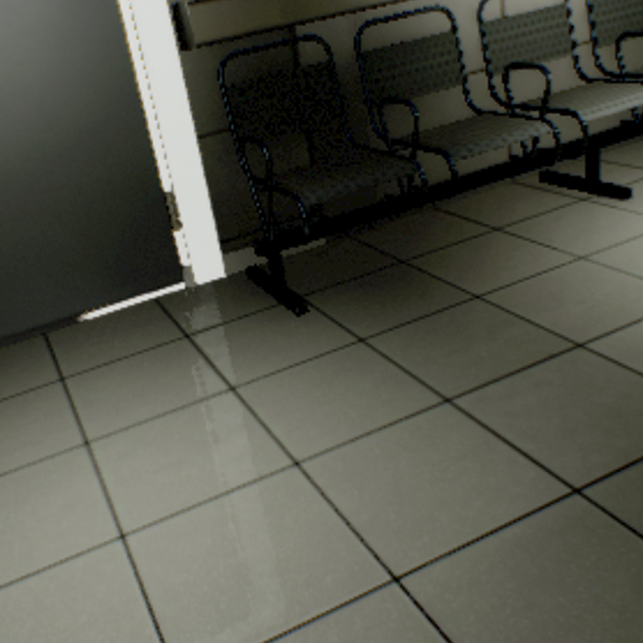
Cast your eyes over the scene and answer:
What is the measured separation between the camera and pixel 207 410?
2.37m

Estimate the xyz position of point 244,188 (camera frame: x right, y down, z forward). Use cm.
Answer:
(-37, -61, 332)

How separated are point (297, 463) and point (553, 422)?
704 millimetres

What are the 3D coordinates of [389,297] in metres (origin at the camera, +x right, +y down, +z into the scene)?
(0.25, -0.10, 2.94)

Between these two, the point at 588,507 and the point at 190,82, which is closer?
the point at 588,507

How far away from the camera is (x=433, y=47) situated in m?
3.44

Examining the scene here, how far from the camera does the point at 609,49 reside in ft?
13.2

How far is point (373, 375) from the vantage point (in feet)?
7.96

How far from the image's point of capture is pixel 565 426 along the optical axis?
2060 millimetres

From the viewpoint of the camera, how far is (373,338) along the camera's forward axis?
2652mm

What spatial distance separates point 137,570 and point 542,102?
253 centimetres

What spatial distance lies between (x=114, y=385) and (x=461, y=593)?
1.48 m

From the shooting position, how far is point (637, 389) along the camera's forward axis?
217cm

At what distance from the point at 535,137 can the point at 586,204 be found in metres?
0.44

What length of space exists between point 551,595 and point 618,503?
331mm

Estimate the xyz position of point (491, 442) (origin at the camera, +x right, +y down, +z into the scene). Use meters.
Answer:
(0.44, 0.32, 2.04)

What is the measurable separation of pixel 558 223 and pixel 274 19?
1.53 meters

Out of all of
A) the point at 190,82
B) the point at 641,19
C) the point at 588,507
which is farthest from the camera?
the point at 641,19

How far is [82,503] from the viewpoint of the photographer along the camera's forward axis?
2.02 m

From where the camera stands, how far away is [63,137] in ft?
9.40

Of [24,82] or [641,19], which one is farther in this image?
[641,19]

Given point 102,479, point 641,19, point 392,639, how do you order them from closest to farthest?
1. point 392,639
2. point 102,479
3. point 641,19

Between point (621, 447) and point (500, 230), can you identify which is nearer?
point (621, 447)
